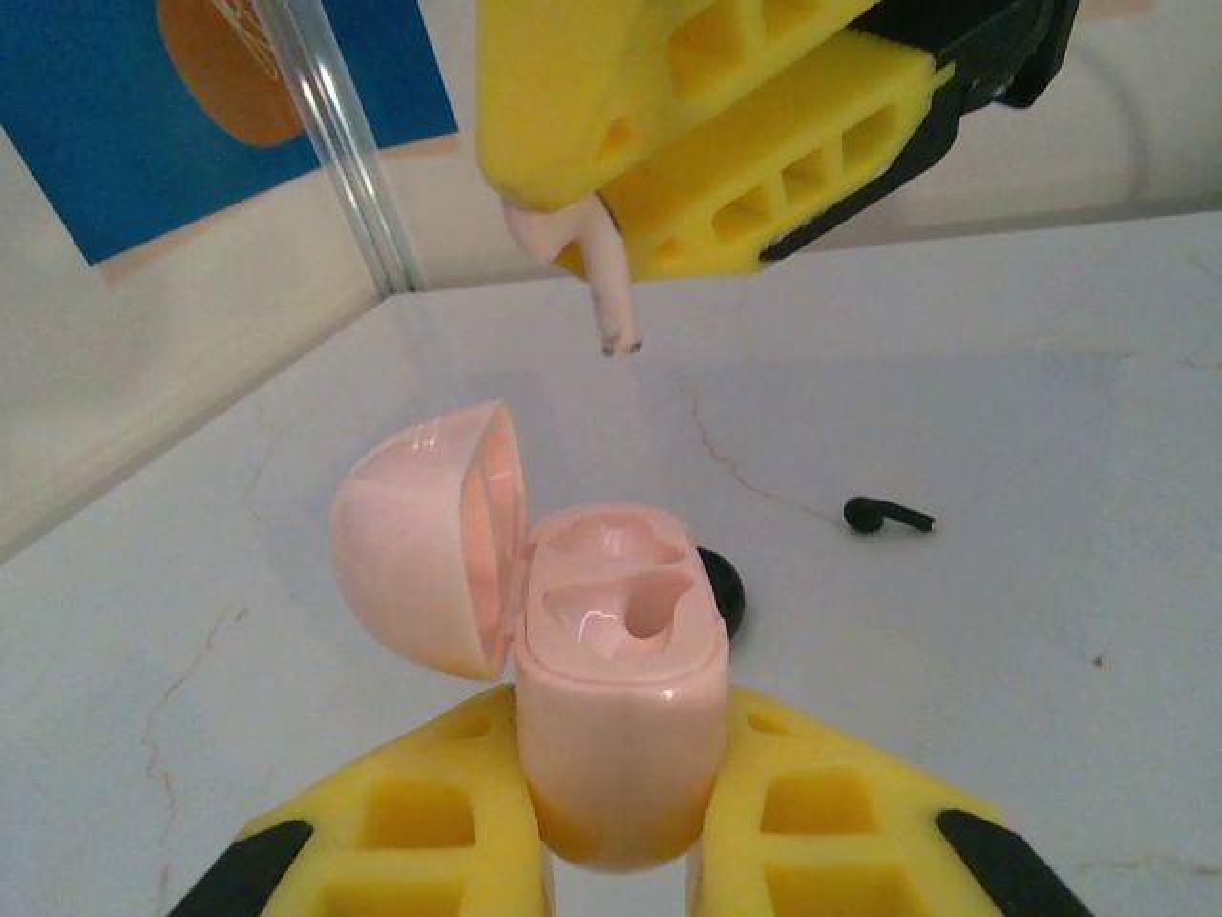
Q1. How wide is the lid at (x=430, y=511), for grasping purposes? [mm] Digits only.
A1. 22

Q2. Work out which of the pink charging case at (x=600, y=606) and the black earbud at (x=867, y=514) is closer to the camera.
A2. pink charging case

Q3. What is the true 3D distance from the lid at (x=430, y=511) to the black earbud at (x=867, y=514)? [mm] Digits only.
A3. 244

